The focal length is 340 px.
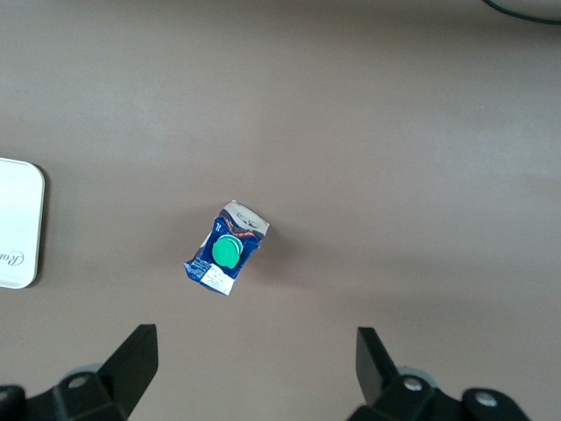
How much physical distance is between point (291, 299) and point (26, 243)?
1.523ft

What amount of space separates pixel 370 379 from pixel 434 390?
27 millimetres

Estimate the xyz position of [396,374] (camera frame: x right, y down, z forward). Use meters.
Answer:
(0.039, 0.055, 0.115)

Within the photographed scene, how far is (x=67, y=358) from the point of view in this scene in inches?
23.87

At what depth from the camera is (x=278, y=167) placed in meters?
0.559

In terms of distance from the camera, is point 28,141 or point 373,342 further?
point 28,141

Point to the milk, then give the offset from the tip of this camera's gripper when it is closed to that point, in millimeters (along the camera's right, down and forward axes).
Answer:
[226,249], offset (-51, -18, 211)

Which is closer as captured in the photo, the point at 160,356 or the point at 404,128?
the point at 404,128

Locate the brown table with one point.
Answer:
[421, 131]

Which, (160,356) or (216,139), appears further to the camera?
(160,356)

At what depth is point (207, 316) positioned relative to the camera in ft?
1.942

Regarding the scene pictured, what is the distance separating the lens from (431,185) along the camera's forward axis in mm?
559

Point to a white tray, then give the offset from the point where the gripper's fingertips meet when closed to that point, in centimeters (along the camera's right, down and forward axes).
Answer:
[20,224], offset (-43.6, -3.7, 40.8)

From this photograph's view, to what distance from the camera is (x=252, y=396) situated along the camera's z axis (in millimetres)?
608

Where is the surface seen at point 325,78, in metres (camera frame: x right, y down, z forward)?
(0.068, -0.213, 0.541)

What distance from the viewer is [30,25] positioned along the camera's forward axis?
53.9cm

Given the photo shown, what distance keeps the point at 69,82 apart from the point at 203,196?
28.5 centimetres

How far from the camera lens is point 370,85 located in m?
0.541

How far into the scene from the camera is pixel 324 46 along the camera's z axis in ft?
1.756

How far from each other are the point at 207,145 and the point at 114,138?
0.155m
